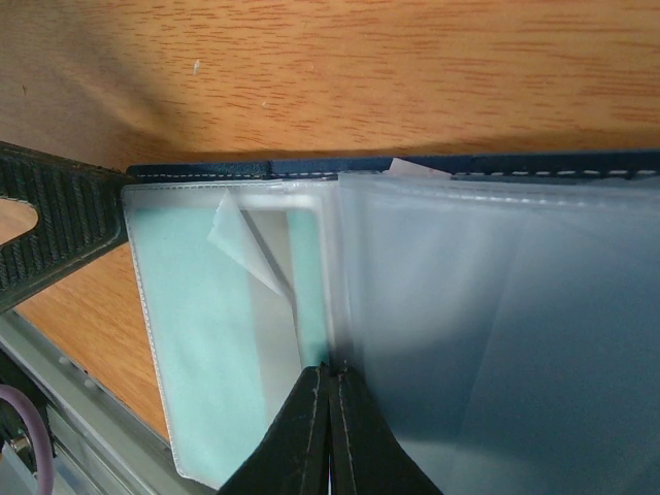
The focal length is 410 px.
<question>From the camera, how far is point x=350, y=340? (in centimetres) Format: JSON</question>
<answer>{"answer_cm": 8.6}</answer>
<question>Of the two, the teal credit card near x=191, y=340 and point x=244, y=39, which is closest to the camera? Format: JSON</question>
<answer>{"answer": "point x=244, y=39"}</answer>
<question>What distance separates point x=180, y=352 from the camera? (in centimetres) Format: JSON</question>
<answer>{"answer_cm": 11.6}</answer>
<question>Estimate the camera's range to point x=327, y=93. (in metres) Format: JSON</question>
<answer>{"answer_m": 0.080}</answer>
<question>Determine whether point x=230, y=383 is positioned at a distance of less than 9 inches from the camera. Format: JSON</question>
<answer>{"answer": true}</answer>
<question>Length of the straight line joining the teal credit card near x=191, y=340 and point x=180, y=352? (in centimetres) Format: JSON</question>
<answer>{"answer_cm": 0.7}</answer>
